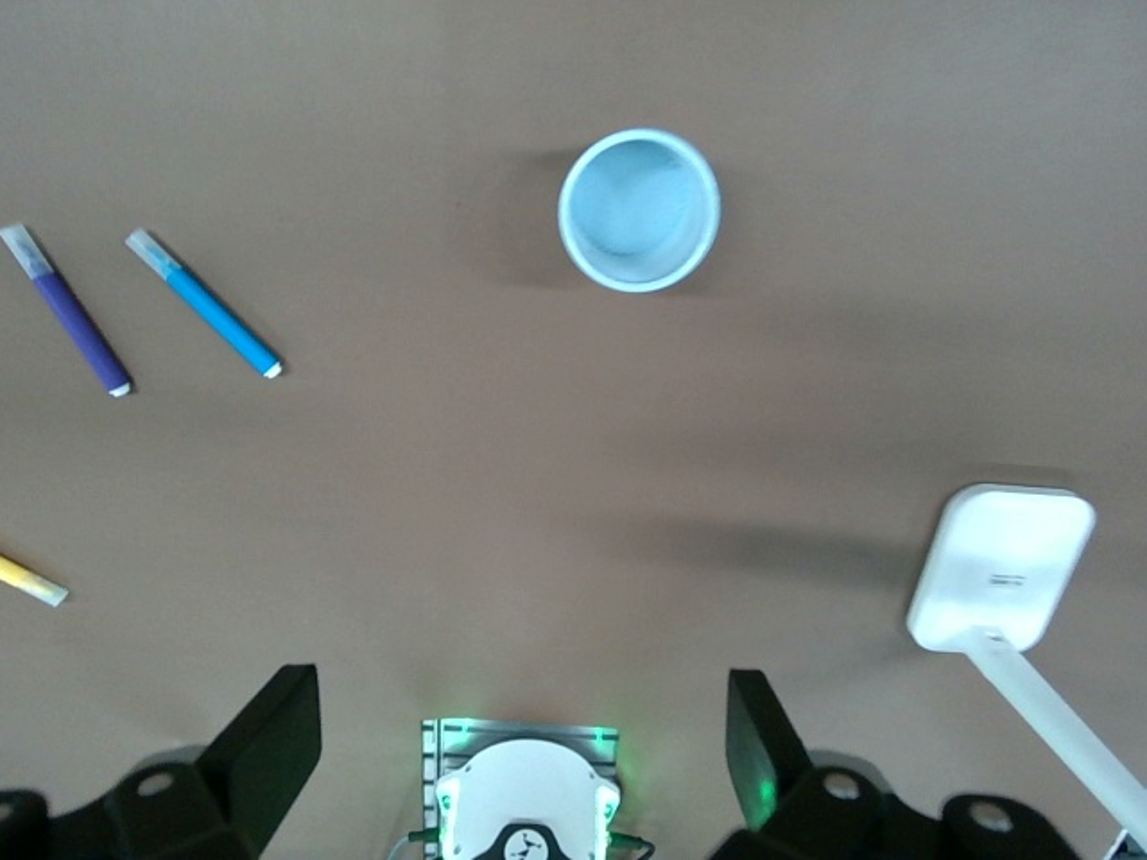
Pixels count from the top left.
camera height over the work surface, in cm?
50.8 cm.
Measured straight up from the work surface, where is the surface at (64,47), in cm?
0.0 cm.
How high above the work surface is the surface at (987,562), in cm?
1.8 cm.
